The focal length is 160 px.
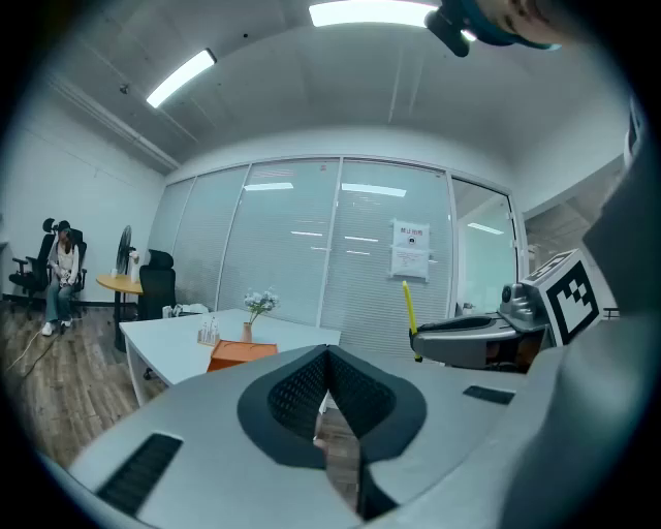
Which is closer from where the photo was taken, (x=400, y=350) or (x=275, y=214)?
(x=400, y=350)

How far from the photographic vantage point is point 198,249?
1599 millimetres

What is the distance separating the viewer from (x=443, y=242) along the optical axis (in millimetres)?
1231

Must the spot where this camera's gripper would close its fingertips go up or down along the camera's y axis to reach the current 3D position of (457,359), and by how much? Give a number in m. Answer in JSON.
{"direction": "down", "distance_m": 0.036}

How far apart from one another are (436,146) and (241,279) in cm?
265.8

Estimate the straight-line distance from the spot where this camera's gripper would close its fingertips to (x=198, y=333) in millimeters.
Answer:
846

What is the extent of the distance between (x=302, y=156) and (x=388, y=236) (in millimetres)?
1285

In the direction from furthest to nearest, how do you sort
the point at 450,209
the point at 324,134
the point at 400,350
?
the point at 324,134 > the point at 450,209 > the point at 400,350

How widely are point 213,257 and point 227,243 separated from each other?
26.4cm

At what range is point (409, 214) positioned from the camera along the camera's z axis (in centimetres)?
130.9

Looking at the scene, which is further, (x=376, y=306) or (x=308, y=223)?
(x=308, y=223)

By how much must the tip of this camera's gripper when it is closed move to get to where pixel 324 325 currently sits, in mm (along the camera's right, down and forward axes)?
(-52, 471, 1158)

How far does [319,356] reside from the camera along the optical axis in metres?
0.088

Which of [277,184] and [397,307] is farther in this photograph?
[277,184]

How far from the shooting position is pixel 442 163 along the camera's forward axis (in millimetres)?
1335

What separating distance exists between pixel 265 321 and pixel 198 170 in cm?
260.3

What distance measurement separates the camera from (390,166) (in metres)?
1.408

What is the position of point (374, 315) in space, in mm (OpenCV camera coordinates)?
(367, 426, 1229)

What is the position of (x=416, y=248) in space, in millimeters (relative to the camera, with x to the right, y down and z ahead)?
(754, -137, 1252)

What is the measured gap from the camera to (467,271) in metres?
1.198

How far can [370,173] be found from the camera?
1422 mm

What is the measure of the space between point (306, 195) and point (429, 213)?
1201 mm

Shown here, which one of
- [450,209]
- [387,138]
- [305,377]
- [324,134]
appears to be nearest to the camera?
[305,377]

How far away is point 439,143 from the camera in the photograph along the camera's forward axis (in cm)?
137.1

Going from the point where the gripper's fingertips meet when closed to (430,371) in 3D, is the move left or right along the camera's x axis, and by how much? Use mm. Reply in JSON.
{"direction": "right", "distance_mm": 36}

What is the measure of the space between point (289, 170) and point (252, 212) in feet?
2.019

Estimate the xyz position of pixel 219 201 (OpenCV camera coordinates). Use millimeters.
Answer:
(-1394, -787, 1650)
